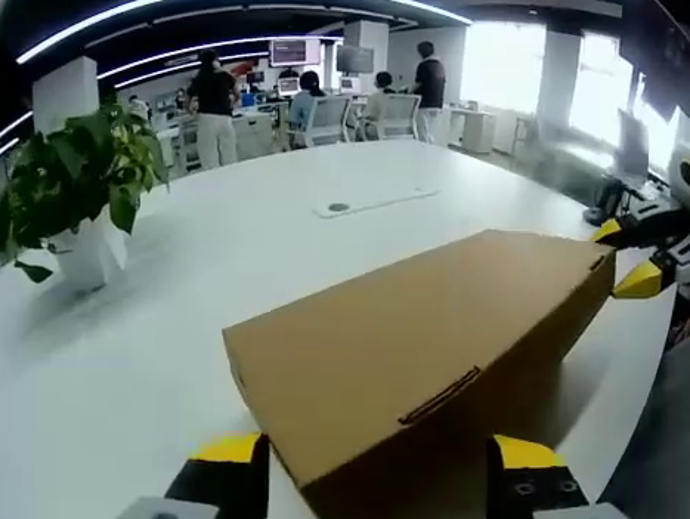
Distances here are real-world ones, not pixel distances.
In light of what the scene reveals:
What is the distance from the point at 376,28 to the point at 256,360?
641.8 centimetres

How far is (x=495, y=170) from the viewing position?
916 mm

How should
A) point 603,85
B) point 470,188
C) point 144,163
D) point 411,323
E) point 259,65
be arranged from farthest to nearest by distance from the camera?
point 259,65 > point 603,85 > point 470,188 > point 144,163 > point 411,323

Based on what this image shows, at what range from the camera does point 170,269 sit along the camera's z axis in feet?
1.483

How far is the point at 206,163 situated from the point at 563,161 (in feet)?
9.487

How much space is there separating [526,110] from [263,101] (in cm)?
417.6

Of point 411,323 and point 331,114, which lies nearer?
point 411,323

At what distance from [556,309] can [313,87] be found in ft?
9.586

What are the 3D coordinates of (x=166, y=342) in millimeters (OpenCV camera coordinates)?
(-217, 91, 320)

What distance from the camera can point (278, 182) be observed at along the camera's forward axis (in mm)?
778

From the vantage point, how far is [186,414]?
0.241 meters

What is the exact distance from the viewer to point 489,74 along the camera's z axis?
3.939 meters

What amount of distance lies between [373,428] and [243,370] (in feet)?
0.279

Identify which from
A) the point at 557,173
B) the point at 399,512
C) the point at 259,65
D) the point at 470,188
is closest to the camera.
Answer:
the point at 399,512

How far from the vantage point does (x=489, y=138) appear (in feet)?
13.825

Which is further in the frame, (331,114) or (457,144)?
(457,144)

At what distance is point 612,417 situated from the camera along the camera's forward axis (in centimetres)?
19.7

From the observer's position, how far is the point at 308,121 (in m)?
2.505

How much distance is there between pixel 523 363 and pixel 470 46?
5.653 m

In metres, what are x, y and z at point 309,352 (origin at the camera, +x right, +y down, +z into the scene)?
(-0.017, 0.044, 0.142)

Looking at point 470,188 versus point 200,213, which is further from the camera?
point 470,188

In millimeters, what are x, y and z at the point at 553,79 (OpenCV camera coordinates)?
(2807, -2706, 3140)

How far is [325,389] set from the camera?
114 mm
